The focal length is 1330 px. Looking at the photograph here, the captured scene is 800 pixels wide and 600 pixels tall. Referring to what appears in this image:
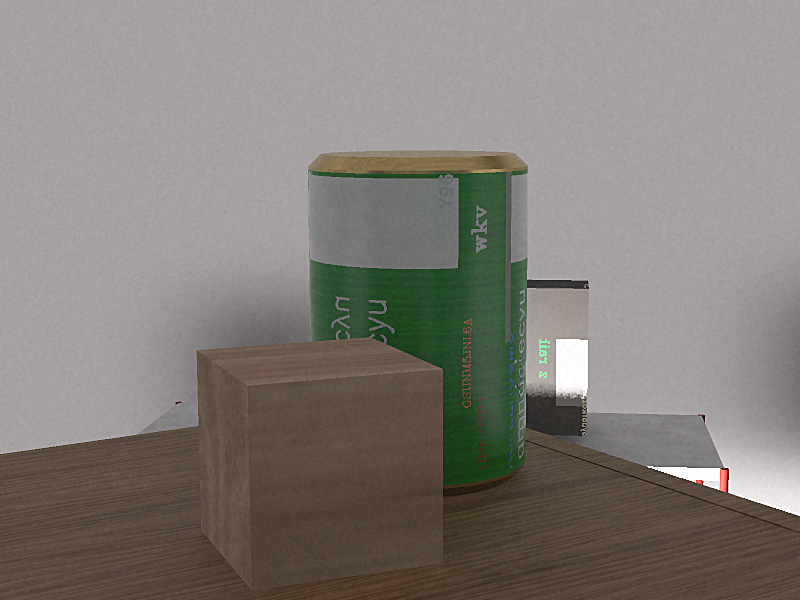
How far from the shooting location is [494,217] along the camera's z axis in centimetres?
42.2

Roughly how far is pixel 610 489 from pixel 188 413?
118.7 centimetres

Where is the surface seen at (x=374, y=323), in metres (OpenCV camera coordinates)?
(-0.008, 0.007, 0.421)

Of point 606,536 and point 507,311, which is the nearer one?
point 606,536

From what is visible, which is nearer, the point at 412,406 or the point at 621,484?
the point at 412,406

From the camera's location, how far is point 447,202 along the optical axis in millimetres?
413

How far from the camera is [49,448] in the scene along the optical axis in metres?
0.495

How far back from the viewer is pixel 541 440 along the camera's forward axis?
19.76 inches

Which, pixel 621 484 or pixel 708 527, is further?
pixel 621 484

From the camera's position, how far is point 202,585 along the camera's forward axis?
1.155 ft

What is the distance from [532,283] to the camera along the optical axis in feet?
4.857

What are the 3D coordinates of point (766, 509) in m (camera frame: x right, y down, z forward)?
(0.115, 0.066, 0.415)

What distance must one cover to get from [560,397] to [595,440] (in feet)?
0.199

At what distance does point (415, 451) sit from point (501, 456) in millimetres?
82

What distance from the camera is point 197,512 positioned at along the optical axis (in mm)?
416

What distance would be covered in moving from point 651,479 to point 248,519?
0.161 metres

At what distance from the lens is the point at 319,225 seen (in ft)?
1.420
